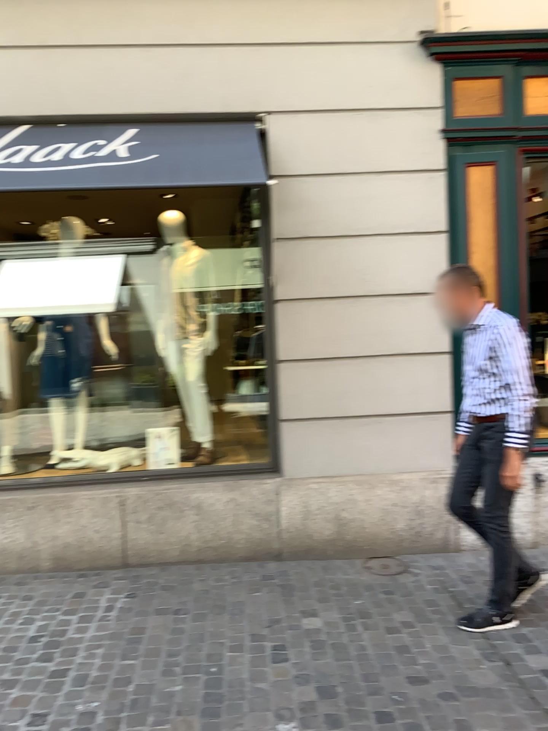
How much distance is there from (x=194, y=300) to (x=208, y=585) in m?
2.01

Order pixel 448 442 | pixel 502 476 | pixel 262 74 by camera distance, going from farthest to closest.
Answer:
pixel 448 442
pixel 262 74
pixel 502 476

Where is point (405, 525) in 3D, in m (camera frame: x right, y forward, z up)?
(0.89, 4.16, -1.10)

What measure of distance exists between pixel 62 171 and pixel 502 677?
134 inches

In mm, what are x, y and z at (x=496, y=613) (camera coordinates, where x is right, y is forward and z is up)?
(1149, 3168, -1299)

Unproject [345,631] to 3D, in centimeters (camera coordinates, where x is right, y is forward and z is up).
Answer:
(36, 315, -138)

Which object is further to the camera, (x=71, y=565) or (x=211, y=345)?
(x=211, y=345)

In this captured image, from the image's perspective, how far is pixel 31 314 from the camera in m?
4.58

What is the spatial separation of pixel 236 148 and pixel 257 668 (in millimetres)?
2874

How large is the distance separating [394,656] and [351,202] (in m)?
2.72

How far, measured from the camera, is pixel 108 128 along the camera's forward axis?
12.8ft

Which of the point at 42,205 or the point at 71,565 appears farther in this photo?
the point at 42,205

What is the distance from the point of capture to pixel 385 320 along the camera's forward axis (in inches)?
162

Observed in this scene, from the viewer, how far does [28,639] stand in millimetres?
3113

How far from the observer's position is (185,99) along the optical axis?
3.94m

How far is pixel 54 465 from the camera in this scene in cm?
445

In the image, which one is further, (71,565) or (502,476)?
(71,565)

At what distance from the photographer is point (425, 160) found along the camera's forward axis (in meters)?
4.08

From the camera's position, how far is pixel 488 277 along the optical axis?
415cm

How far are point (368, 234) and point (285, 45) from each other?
4.35 feet

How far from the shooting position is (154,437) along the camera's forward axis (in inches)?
176

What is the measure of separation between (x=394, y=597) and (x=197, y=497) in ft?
4.62

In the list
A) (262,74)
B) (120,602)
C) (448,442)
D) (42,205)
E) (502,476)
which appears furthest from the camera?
(42,205)
